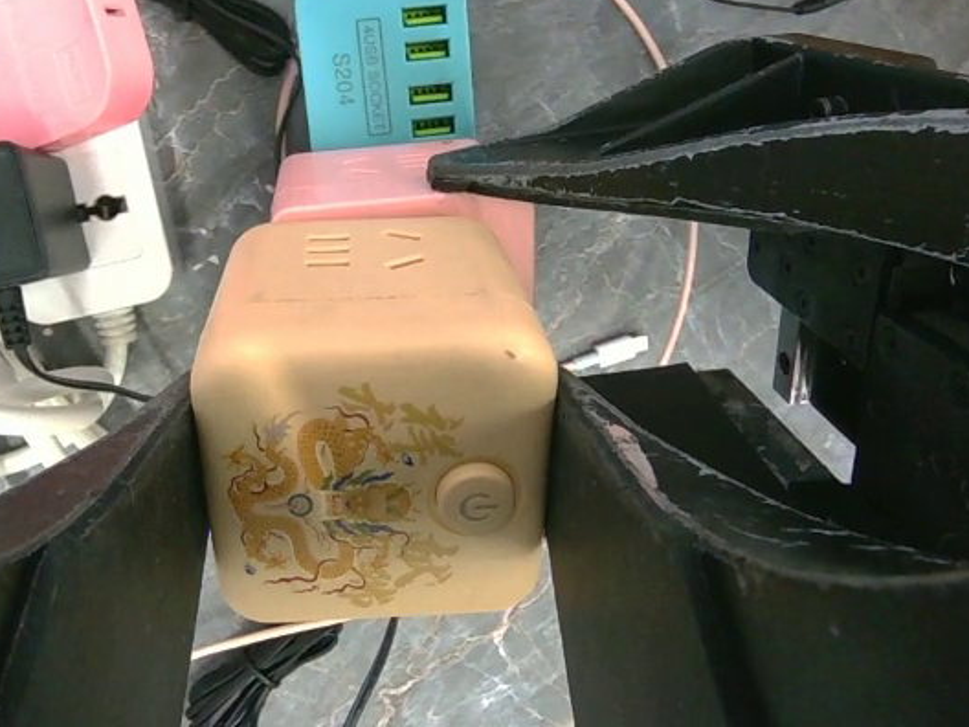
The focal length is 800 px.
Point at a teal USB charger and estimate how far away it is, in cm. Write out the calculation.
Position in the image: (378, 11)
Opposite edges: (302, 62), (468, 46)
Apparent size = sqrt((468 - 302)^2 + (62 - 46)^2) = 167 px
True size ≈ 4.4 cm
Depth = focal length * true size / apparent size = 800 * 4.4 / 167 = 21.1 cm
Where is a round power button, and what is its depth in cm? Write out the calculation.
Position in the image: (476, 496)
Opposite edges: (437, 499), (514, 499)
Apparent size = 514 - 437 = 77 px
True size ≈ 1.2 cm
Depth = focal length * true size / apparent size = 800 * 1.2 / 77 = 12.5 cm
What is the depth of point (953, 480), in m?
0.136
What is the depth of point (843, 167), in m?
0.122
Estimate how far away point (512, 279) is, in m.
0.138
